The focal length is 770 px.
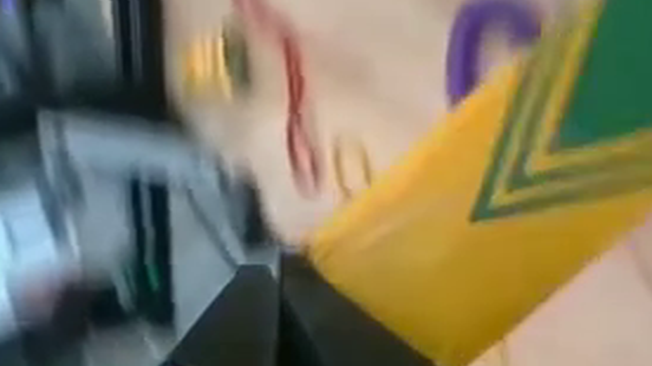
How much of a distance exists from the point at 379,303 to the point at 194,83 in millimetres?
449

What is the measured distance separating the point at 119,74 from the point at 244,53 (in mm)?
216

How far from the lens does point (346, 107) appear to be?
1.246 ft

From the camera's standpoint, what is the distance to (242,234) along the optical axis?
1.746 feet

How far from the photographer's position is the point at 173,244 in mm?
698

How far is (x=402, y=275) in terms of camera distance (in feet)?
0.340

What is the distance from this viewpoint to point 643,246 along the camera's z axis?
0.246 m

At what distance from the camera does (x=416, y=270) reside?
4.09 inches

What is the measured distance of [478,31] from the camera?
28.3 cm

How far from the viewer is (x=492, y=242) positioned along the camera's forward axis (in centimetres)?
10.4

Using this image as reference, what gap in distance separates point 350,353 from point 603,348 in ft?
0.709

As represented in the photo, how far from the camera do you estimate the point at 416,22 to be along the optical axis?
0.315 metres

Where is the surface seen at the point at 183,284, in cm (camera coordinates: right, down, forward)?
(-13.3, 9.3, 69.7)

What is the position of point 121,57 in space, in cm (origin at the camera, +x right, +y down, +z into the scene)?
(-17.8, -10.8, 64.3)

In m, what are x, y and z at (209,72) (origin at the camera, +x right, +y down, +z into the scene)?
(-0.078, -0.073, 0.500)

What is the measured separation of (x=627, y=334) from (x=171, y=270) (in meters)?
0.512
